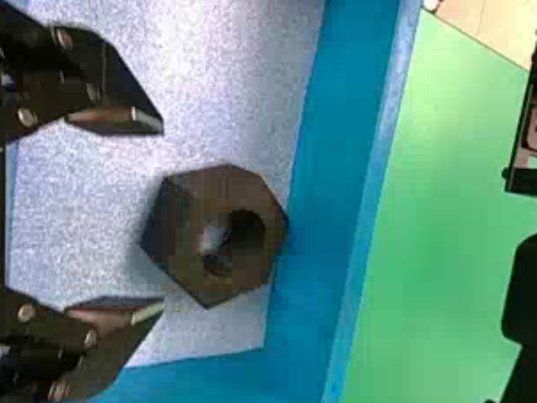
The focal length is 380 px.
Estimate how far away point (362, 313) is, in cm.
43.8
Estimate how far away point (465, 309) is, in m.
0.556
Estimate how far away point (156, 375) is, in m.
0.289
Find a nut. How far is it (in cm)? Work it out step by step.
Location: (245, 196)
Opposite edges: (166, 178), (269, 281)
Size in the image = √((269 - 166)² + (281 - 178)²) = 146 px
Physical size ≈ 11.1 cm
Distance from the camera = focal length · physical size / size in the image = 380 · 11.1 / 146 = 28.9 cm
